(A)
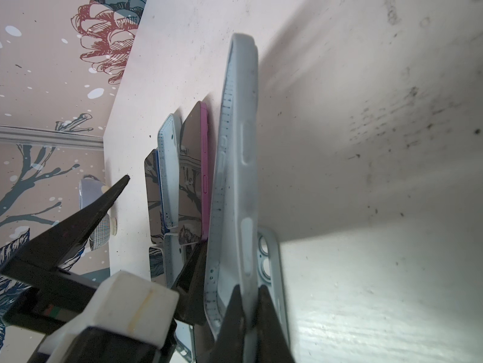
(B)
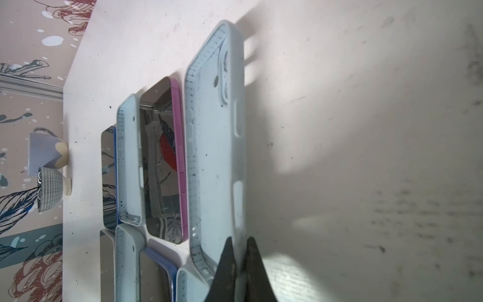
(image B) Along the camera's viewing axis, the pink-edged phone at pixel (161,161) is 17.0 cm out.
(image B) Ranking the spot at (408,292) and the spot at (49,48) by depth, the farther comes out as the spot at (49,48).
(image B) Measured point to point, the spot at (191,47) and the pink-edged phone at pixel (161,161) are 10.5 cm apart.
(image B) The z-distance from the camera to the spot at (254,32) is 11.2 cm.
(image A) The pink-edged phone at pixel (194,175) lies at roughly 23.3 cm from the camera.
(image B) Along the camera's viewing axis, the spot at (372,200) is 7.5 cm out.
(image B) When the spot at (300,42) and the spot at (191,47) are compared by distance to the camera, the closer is the spot at (300,42).
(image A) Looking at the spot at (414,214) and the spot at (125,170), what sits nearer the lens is the spot at (414,214).
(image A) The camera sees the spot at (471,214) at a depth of 8.3 cm.
